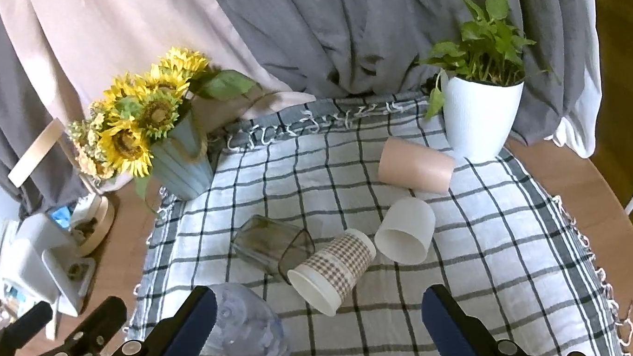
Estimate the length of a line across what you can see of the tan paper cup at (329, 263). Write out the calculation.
Physical size ≈ 5.6 cm
Opposite edges: (315, 253), (355, 282)
Size in the image = √((355 - 315)² + (282 - 253)²) = 49 px
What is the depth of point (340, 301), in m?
0.299
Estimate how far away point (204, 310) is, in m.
0.095
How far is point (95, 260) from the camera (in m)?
0.484
